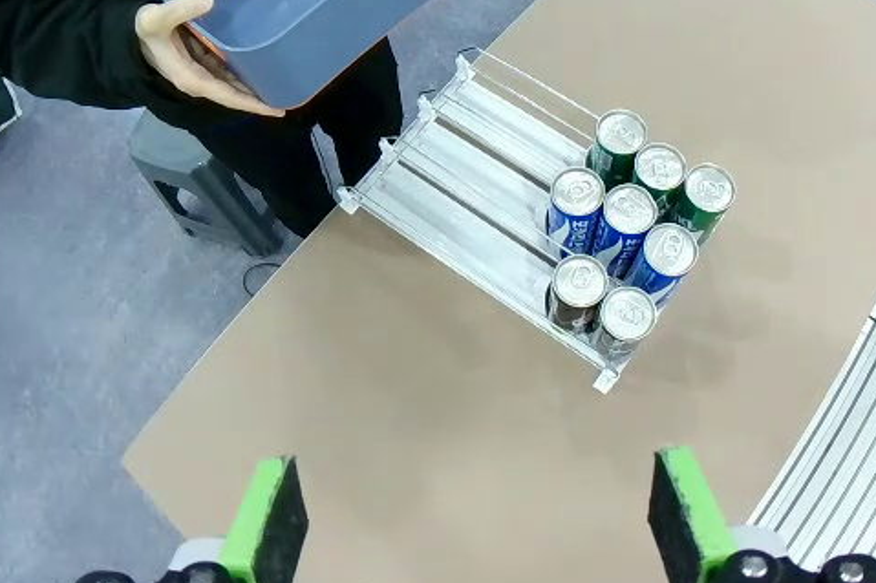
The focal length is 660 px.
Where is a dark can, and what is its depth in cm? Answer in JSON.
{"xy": [578, 287], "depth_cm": 60.1}
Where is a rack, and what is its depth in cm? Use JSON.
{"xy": [461, 183], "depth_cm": 77.4}
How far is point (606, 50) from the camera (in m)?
0.832
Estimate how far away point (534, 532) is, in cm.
64.4
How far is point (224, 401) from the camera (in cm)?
70.5
